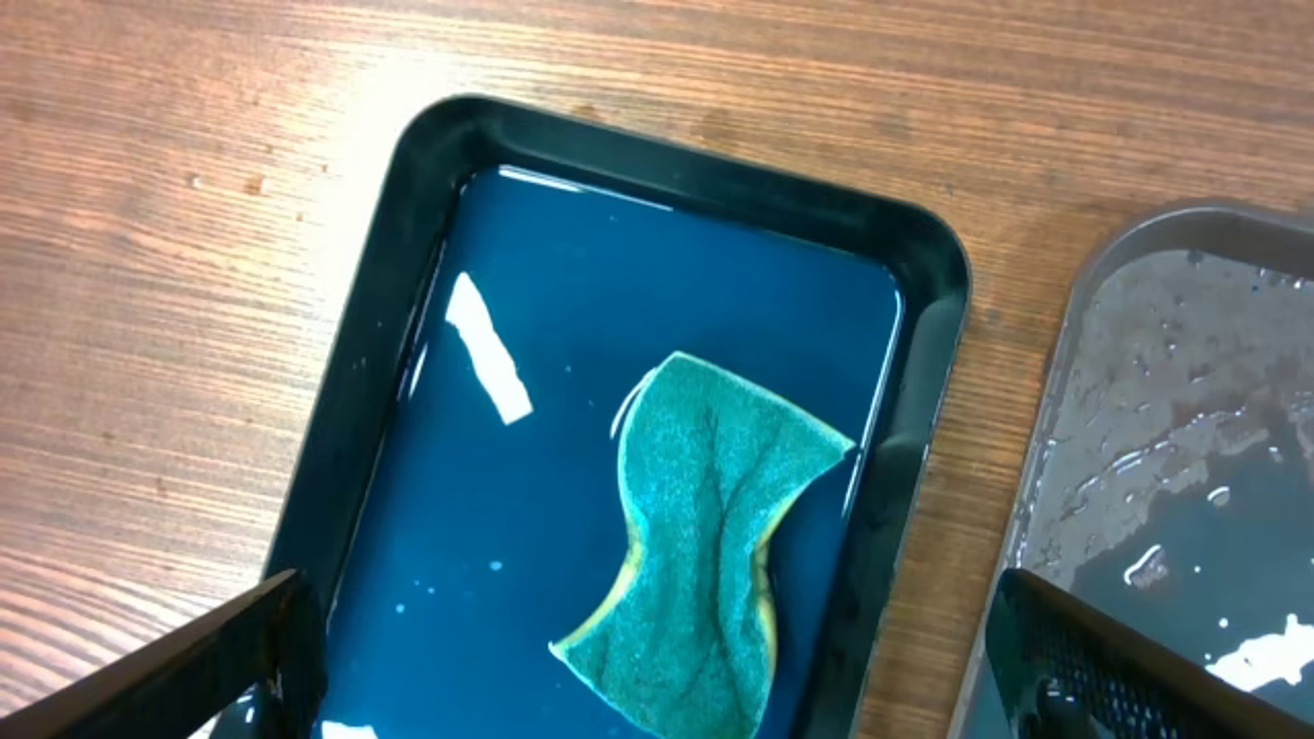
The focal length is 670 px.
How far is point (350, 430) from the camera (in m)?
0.230
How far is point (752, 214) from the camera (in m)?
0.235
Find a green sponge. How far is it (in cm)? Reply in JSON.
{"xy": [723, 448], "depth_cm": 20.9}
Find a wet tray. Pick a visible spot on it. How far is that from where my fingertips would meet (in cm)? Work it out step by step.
Where the fingertips would meet: pixel (652, 607), depth ≈ 9.5 cm
Wet tray: pixel (590, 257), depth ≈ 24.7 cm
Ahead = object depth - fingertip depth = 24.7 - 9.5 = 15.2 cm
Right of the fingertips ≈ -2.5 cm
Down from the fingertips ≈ -7.6 cm
Straight-line distance = √(ahead² + right² + down²) = √(15.2² + (-2.5)² + (-7.6)²) = 17.2 cm
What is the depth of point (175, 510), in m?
0.253
